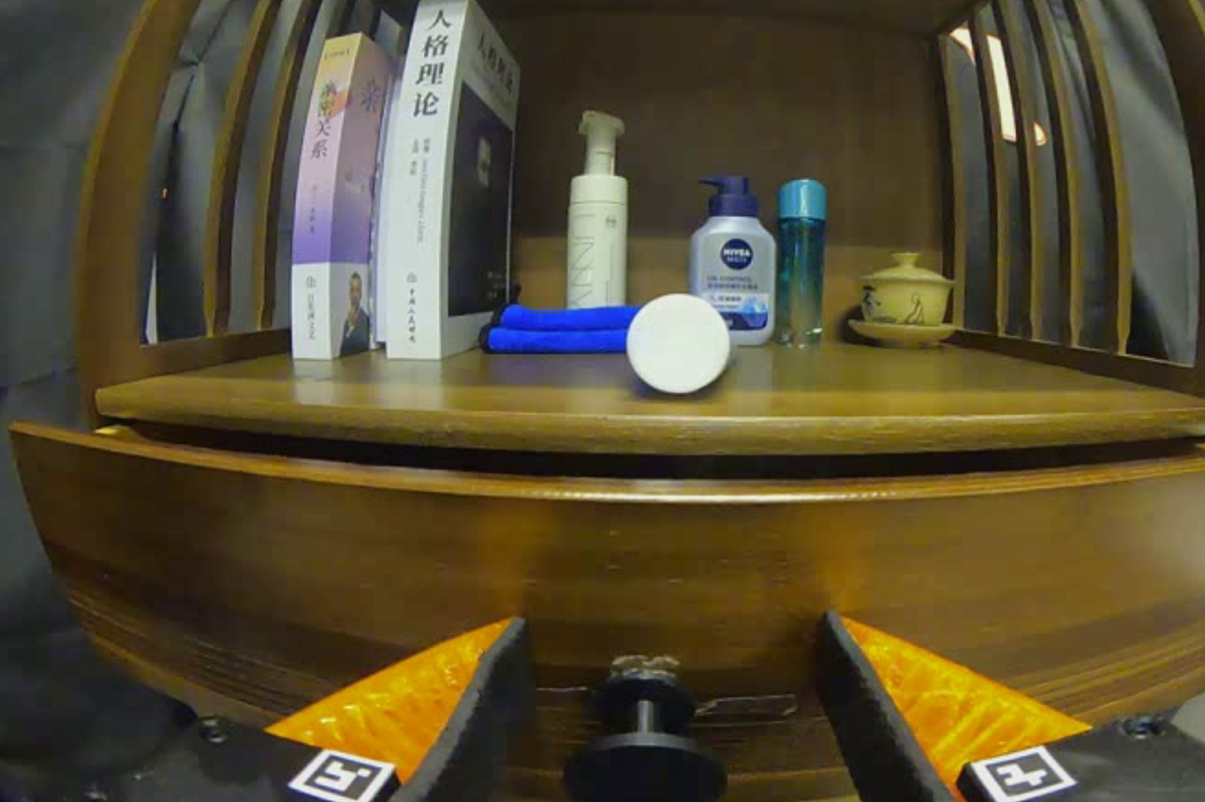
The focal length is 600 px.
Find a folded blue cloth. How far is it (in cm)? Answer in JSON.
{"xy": [561, 322], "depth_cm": 35.9}
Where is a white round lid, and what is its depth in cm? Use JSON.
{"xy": [676, 344], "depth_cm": 21.0}
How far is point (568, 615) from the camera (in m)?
0.143
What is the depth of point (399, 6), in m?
0.392
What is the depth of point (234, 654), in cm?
14.5
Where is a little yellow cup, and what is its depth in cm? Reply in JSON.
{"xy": [904, 296], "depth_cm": 42.6}
